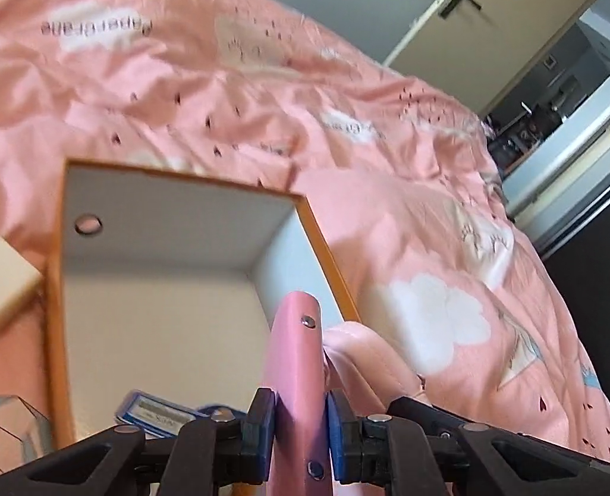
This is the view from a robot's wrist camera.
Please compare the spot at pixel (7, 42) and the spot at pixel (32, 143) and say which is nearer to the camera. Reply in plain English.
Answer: Between the spot at pixel (7, 42) and the spot at pixel (32, 143), the one closer to the camera is the spot at pixel (32, 143).
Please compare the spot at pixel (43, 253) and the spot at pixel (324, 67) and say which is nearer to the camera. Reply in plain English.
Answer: Between the spot at pixel (43, 253) and the spot at pixel (324, 67), the one closer to the camera is the spot at pixel (43, 253).
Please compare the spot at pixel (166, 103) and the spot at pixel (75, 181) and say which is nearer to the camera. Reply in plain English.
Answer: Between the spot at pixel (166, 103) and the spot at pixel (75, 181), the one closer to the camera is the spot at pixel (75, 181).
